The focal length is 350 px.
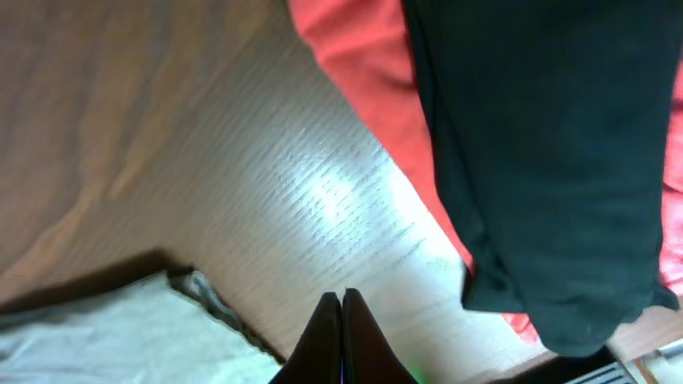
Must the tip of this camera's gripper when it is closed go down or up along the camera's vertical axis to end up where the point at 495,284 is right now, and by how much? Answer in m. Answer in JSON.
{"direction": "down", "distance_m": 0.029}

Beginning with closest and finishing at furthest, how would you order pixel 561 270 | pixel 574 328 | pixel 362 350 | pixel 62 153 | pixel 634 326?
pixel 362 350
pixel 62 153
pixel 561 270
pixel 574 328
pixel 634 326

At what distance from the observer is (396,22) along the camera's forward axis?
15.1 cm

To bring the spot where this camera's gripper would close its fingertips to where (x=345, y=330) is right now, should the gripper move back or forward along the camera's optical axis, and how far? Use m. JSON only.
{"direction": "back", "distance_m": 0.022}

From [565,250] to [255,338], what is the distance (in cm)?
23.1

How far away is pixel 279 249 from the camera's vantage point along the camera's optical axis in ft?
0.749

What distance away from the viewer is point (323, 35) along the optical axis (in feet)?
0.507

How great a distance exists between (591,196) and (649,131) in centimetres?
3.9

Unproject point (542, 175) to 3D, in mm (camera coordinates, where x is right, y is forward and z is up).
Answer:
(106, 179, 8)

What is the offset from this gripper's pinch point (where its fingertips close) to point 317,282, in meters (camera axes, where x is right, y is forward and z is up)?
(-0.015, 0.153, -0.031)

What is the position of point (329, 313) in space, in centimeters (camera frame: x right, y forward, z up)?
(-0.2, 8.0, -2.8)

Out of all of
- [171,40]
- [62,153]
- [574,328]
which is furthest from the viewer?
[574,328]

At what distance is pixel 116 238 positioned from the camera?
21.5cm

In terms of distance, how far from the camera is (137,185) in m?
0.195

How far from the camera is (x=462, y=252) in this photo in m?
0.235

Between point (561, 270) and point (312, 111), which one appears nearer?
point (312, 111)

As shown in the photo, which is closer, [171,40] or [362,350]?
[362,350]

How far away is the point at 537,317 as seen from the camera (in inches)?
9.38

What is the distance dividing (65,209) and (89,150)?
4.7 cm

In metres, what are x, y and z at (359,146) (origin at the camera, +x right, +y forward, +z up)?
(0.011, 0.190, 0.024)

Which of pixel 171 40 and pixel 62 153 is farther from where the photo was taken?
pixel 62 153

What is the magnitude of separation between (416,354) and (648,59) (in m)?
0.267

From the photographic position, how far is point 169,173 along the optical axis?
0.192 m

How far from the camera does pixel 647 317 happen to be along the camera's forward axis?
299mm

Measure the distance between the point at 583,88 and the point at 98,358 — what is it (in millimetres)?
379

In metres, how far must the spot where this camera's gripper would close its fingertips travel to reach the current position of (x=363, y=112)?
0.113

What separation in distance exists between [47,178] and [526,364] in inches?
16.01
